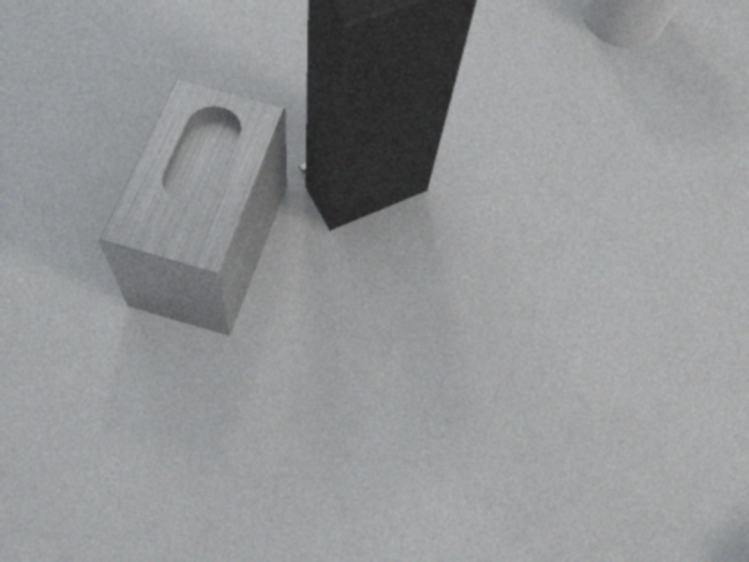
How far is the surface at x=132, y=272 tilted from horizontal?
90 deg

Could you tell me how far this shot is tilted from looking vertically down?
26 deg

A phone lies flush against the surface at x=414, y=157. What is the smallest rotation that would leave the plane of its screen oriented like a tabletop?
90 deg

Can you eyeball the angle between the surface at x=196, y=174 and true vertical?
90 deg

